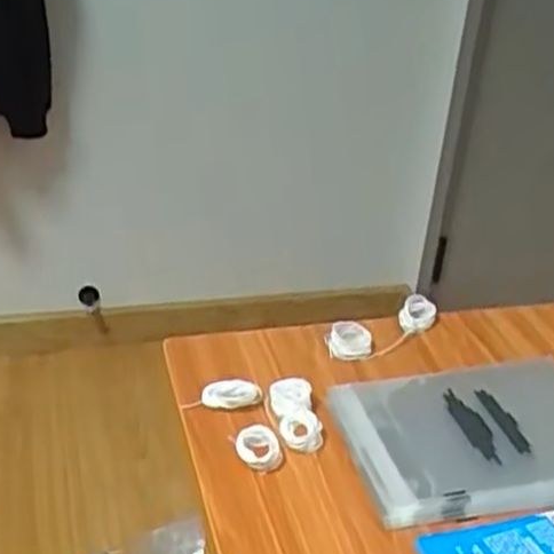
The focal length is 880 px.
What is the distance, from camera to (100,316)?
2.05 m

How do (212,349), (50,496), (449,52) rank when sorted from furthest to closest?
1. (449,52)
2. (50,496)
3. (212,349)

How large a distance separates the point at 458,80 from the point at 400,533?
63.89 inches

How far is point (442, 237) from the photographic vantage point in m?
2.00

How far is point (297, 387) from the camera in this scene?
60.9cm

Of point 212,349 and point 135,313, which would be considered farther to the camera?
point 135,313

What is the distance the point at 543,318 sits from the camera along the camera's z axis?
77.4 centimetres

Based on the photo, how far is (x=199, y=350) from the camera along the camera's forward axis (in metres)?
0.68

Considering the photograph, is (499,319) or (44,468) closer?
(499,319)

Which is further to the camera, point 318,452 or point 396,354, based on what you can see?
point 396,354

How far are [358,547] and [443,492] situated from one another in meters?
0.07

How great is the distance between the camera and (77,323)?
6.654 ft

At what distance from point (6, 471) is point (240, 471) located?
1310mm

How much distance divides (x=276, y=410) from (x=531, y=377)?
0.20 m

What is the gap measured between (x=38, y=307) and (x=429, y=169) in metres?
1.10

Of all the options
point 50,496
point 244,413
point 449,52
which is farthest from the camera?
point 449,52

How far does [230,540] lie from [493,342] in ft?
1.11

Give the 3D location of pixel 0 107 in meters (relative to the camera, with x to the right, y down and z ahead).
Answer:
(-0.475, -0.291, 1.555)

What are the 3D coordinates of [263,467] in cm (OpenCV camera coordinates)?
(-0.8, 12.1, 55.6)

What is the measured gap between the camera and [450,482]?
55.2 cm

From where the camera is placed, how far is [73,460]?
5.679ft

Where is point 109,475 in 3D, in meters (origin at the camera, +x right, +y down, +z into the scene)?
(-0.327, 0.387, 1.707)

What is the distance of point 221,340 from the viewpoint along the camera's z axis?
0.68m
